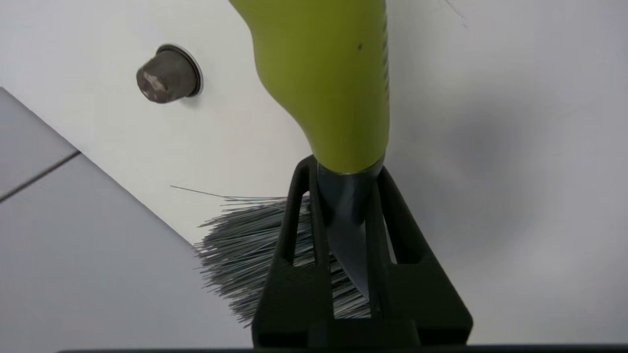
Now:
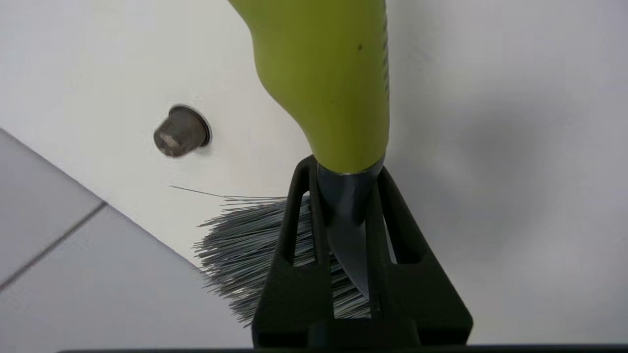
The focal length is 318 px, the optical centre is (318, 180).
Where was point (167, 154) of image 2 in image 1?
[150, 98]
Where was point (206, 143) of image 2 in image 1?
[195, 92]
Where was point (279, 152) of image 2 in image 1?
[276, 110]
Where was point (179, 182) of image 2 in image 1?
[162, 135]
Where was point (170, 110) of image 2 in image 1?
[159, 49]
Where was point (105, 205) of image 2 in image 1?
[79, 154]
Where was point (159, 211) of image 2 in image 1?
[138, 165]
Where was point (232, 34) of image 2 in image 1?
out of view
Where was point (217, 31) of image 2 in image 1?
out of view
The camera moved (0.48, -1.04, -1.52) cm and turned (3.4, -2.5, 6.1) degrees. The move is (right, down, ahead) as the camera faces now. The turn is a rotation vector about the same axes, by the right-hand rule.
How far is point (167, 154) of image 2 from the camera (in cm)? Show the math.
Match in image 1: (150, 98)
Lens distortion: small
With the camera's turn undone = (150, 98) rotated by (-3.4, 2.5, -6.1) degrees = (163, 136)
Parallax in y = 136 - 154 = -18 px
Pixels from centre = 136 - 180 = -44 px
Depth = (focal length * move down - pixels from centre * move ahead) / parallax = (318 * (-1.04) - (-44) * (-1.52)) / (-18) = (-330.72 - 66.88) / (-18) = -397.6 / (-18) = 22.1 cm
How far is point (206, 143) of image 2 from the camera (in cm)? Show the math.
Match in image 1: (195, 92)
Lens distortion: small
With the camera's turn undone = (195, 92) rotated by (-3.4, 2.5, -6.1) degrees = (205, 126)
Parallax in y = 126 - 143 = -17 px
Pixels from centre = 126 - 180 = -54 px
Depth = (focal length * move down - pixels from centre * move ahead) / parallax = (318 * (-1.04) - (-54) * (-1.52)) / (-17) = (-330.72 - 82.08) / (-17) = -412.8 / (-17) = 24.3 cm
